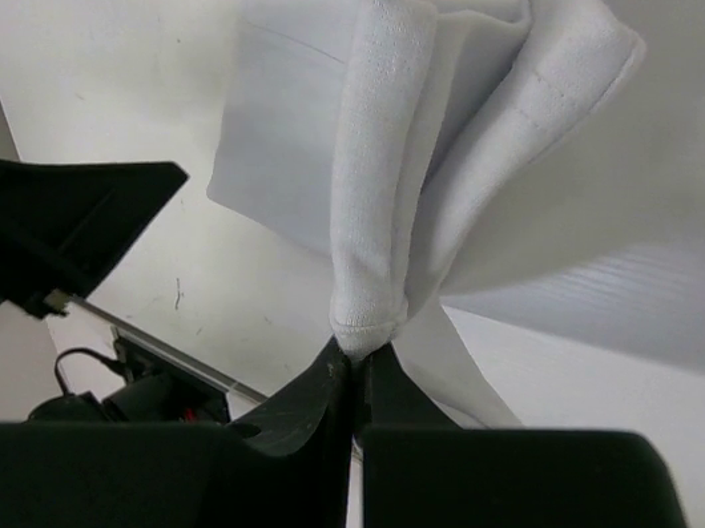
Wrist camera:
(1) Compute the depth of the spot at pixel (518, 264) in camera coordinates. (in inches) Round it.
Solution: 10 inches
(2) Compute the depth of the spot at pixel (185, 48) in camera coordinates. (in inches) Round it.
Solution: 14 inches
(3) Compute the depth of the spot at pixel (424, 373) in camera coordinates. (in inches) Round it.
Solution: 13 inches
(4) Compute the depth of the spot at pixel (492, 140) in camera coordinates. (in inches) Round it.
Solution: 6 inches
